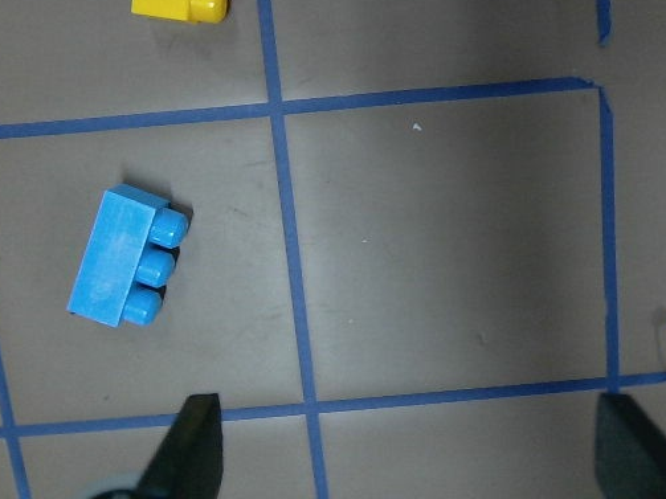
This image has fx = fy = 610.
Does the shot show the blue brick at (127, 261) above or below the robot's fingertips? The blue brick at (127, 261) appears above the robot's fingertips in the shot.
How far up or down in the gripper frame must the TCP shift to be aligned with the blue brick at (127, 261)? The gripper should go 2.8 centimetres down.
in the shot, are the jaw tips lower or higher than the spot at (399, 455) In the shot, the jaw tips appear higher than the spot at (399, 455).
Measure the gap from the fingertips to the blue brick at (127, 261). The gap is 32.6 centimetres.
